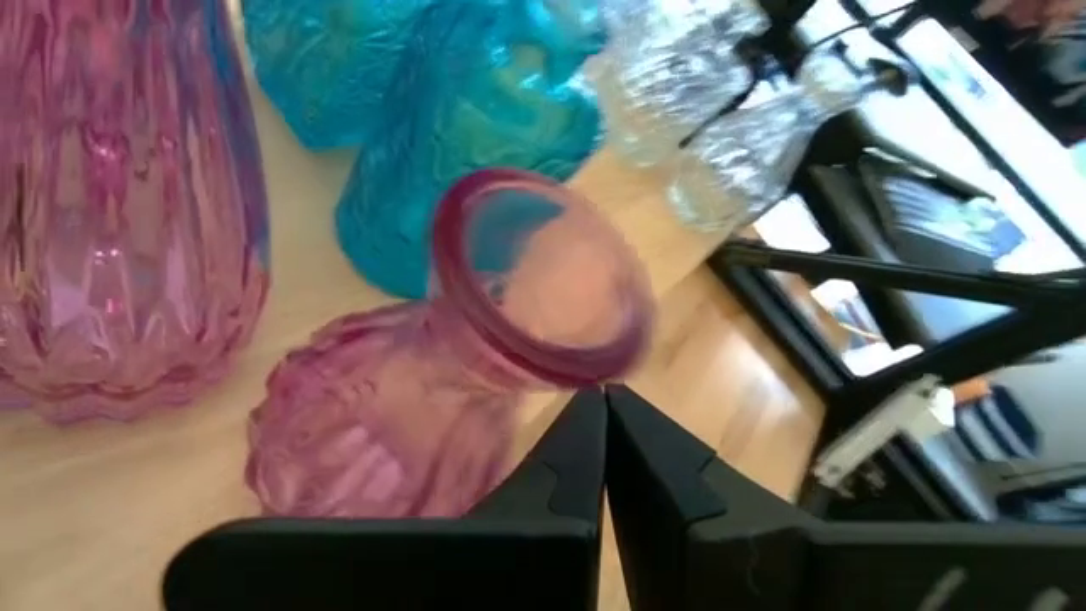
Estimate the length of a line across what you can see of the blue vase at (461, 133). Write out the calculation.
Actual size ≈ 5.8 cm
Endpoints: (387, 101), (565, 177)
Size in the image = √((565 − 387)² + (177 − 101)²) = 194 px
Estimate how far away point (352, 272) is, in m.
0.192
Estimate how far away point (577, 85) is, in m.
0.150
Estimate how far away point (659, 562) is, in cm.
6.9
